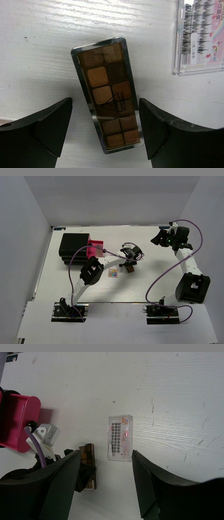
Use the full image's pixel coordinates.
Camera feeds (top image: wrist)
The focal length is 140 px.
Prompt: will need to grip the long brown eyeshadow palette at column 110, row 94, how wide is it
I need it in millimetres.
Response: Roughly 53 millimetres.

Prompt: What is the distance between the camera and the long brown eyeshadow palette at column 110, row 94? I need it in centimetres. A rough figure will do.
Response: About 15 centimetres.

